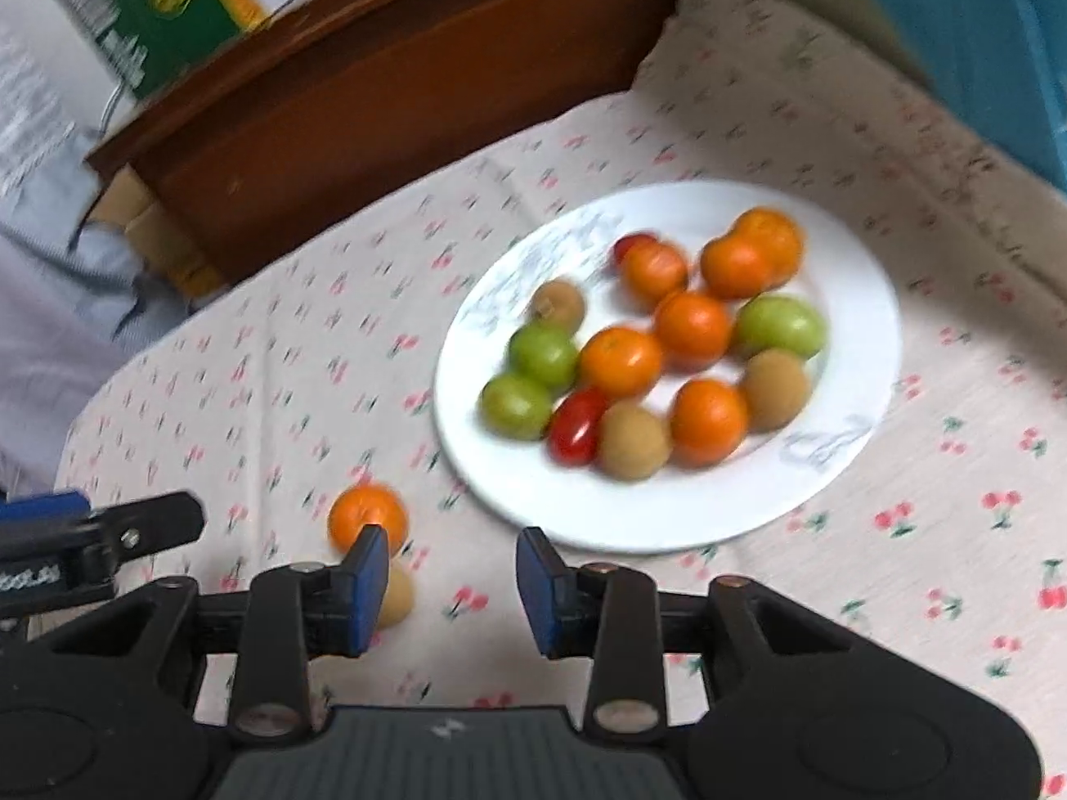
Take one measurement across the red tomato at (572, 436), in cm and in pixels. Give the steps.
Actual span ≈ 3.0 cm
Edge pixels: (565, 465), (585, 388)
Span in the image = √((585 - 565)² + (465 - 388)²) = 80 px
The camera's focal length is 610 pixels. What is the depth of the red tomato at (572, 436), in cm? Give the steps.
Distance = focal length · actual span / span in the image = 610 · 3.0 / 80 = 22.9 cm
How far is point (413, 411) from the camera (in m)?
0.293
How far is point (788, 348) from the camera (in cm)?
19.5
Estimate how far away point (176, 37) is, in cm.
34.0
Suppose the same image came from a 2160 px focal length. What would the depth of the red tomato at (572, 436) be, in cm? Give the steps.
Distance = focal length · actual span / span in the image = 2160 · 3.0 / 80 = 81.0 cm
